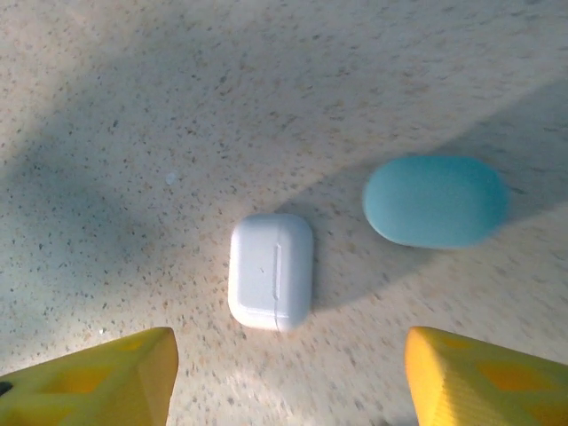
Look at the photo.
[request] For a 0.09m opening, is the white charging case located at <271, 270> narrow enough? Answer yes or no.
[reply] yes
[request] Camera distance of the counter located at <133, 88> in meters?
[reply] 0.242
